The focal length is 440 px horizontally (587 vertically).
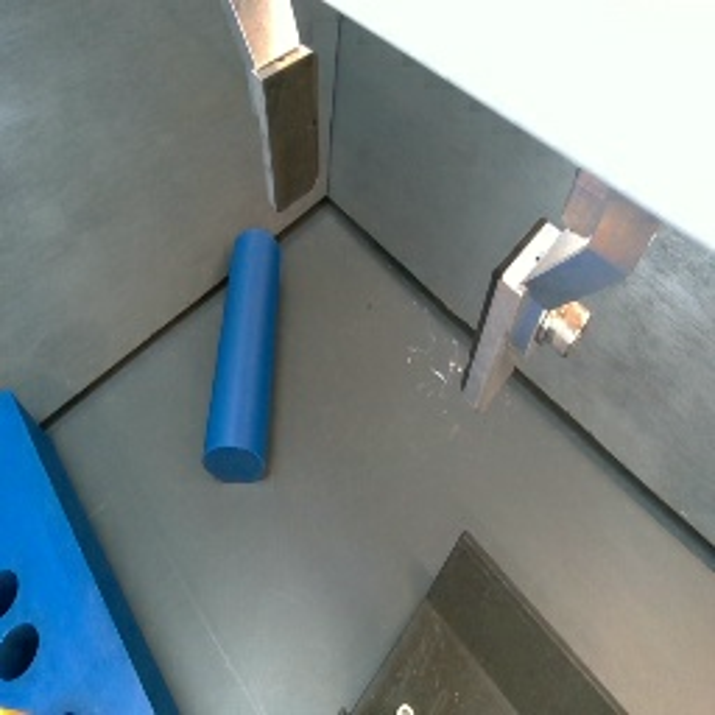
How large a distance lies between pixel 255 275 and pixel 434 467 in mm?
171

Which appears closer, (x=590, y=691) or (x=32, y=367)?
(x=590, y=691)

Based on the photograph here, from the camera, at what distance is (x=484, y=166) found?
35.0 cm

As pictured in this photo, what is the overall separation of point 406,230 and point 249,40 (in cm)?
26.7

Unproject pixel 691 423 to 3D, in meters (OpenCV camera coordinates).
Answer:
(0.223, 0.031, 0.282)

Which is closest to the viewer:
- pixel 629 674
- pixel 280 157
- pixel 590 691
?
pixel 280 157

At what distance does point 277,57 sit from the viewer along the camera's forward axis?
0.137 meters

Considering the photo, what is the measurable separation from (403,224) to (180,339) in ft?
0.665

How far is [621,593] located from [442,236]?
0.230 meters

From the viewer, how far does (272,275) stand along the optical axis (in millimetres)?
346

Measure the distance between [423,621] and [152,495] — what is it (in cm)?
18.7

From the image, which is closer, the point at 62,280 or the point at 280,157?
the point at 280,157

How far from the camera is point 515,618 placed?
234mm

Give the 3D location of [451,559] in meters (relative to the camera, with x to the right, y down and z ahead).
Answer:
(0.059, 0.086, 0.252)

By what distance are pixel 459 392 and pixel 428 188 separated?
0.135 meters

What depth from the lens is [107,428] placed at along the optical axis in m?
0.316

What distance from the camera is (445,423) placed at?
324mm

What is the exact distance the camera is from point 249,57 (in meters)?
0.134

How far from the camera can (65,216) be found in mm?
310

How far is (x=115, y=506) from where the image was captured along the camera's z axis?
29.0 centimetres

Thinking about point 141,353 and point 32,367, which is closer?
point 32,367

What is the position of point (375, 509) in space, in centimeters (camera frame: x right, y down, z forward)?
(1.8, 7.5, 29.3)

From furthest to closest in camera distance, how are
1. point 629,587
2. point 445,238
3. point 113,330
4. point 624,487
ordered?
point 445,238
point 113,330
point 624,487
point 629,587
